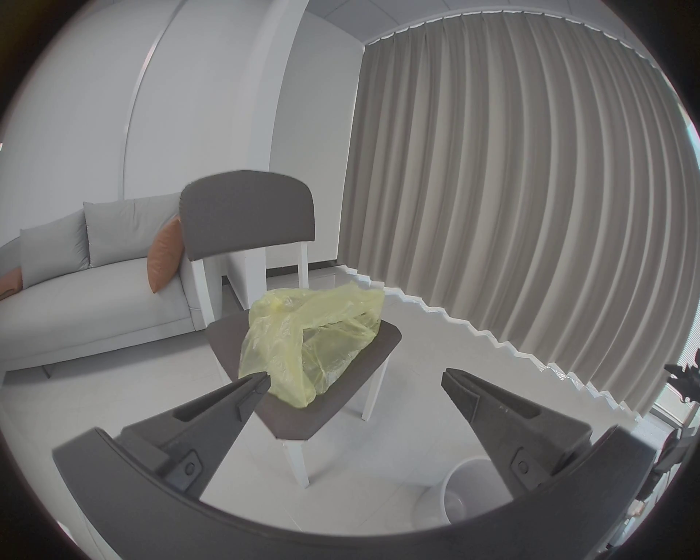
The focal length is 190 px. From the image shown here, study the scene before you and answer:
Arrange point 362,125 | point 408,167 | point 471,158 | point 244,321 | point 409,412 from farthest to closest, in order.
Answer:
point 362,125, point 408,167, point 471,158, point 409,412, point 244,321

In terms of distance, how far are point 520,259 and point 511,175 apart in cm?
56.9

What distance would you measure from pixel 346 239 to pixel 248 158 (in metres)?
1.503

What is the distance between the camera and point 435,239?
4.867 feet

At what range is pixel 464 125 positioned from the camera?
1.021m

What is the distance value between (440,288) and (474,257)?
0.378 metres

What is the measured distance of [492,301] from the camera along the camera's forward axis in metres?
1.172

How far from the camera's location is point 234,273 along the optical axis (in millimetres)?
1207

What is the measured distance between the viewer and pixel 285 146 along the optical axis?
57.28 inches

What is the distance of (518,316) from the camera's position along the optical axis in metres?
1.055

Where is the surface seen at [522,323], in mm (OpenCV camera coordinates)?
(1188, 308, 1021)

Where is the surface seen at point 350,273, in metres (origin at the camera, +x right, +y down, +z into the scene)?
(-0.014, -0.076, 2.257)

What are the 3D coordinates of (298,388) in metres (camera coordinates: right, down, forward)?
(-0.076, 0.155, 0.241)

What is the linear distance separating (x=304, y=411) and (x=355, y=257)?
1.942m

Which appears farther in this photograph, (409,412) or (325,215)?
(325,215)

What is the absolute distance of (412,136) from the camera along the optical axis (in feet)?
4.459

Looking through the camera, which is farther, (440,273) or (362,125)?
(362,125)

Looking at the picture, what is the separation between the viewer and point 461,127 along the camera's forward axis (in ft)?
3.481

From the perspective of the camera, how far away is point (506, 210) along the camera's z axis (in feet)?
3.346

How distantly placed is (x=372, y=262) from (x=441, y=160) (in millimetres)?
1167

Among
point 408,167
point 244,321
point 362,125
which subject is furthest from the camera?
point 362,125

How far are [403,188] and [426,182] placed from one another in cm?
21.1

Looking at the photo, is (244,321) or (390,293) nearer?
(244,321)
